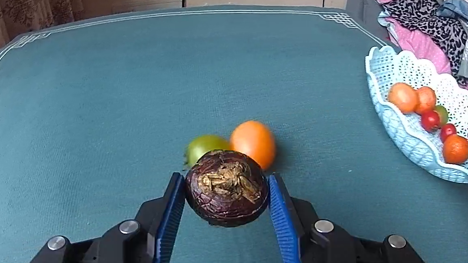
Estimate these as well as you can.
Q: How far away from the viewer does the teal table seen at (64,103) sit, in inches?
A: It's 9.6 inches away.
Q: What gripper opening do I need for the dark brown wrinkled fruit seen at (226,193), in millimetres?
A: 38 millimetres
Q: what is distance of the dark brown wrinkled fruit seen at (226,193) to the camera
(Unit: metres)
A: 0.108 metres, roughly.
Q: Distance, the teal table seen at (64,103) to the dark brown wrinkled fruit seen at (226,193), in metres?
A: Around 0.234 metres.
